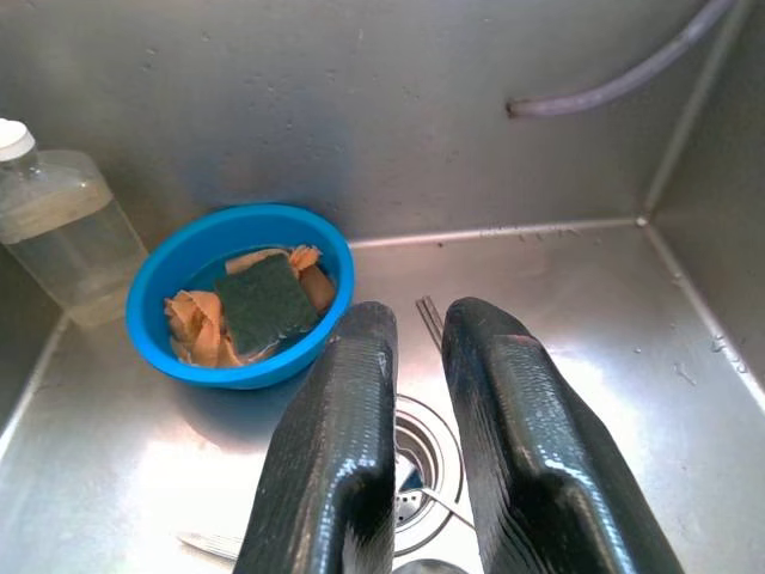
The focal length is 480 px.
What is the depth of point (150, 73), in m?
0.311
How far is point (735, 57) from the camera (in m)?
0.310
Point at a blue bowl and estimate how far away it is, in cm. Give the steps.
Location: (187, 262)
Opposite edges: (128, 296), (352, 296)
Span in pixels = 352 - 128 = 224 px
Actual span ≈ 16.4 cm
Depth = focal length × actual span / span in pixels = 480 × 16.4 / 224 = 35.1 cm
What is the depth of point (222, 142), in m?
0.353
